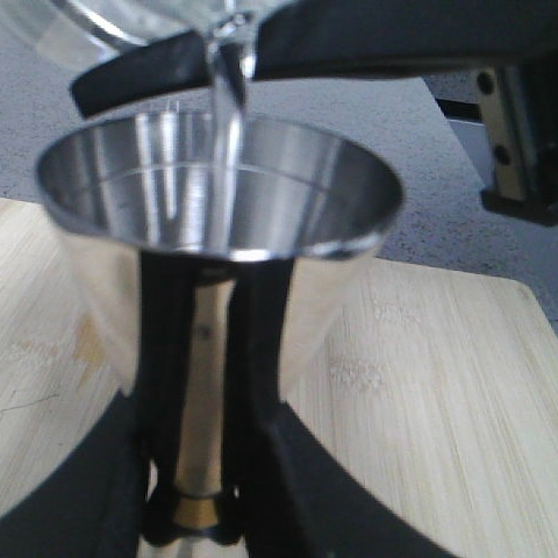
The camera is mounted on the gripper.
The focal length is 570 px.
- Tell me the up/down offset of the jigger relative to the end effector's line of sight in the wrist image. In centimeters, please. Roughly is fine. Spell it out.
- Five centimetres up
